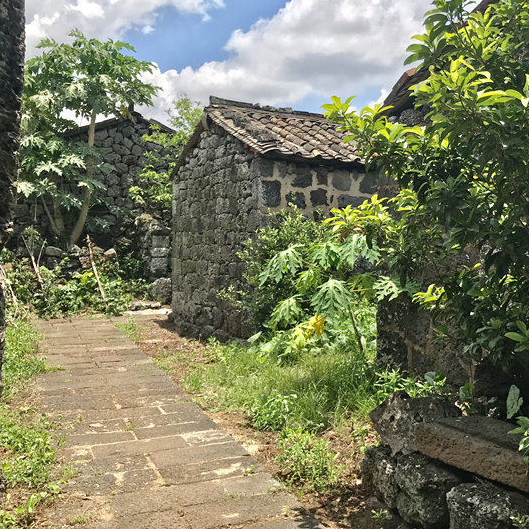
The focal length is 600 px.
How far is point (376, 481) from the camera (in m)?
3.441
